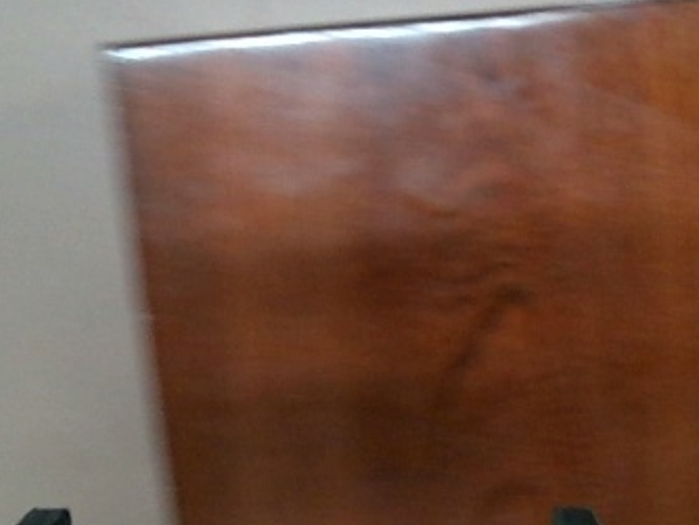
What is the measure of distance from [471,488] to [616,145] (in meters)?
0.162

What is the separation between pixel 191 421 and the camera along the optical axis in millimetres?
357

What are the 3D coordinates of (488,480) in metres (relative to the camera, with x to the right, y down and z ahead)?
(0.062, 0.096, 0.361)

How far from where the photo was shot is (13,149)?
54.4 cm

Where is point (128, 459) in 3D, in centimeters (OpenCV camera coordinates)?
(-15.8, 14.1, 58.9)

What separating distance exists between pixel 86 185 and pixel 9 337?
0.123 m

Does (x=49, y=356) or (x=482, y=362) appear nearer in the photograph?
(x=482, y=362)

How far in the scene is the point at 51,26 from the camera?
20.70 inches

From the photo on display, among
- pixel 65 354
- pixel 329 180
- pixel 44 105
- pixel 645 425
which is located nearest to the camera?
pixel 329 180

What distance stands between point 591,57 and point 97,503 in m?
0.469

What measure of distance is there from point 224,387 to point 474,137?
150 mm

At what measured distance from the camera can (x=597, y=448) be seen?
0.357m

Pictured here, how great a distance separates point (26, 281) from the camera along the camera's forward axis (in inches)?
22.16

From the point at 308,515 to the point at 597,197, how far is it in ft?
0.615

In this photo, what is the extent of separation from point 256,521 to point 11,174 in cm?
31.3

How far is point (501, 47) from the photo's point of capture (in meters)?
0.320

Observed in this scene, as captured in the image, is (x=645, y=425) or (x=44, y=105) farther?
(x=44, y=105)

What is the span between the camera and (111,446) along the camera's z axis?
58.7 centimetres

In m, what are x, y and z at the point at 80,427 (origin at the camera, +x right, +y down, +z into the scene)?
(-0.191, 0.117, 0.584)

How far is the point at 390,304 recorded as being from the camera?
0.344 metres

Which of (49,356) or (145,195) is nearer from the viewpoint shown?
(145,195)

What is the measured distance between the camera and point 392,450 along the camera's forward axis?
1.177 ft

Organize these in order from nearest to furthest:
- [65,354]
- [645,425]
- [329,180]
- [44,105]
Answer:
[329,180], [645,425], [44,105], [65,354]
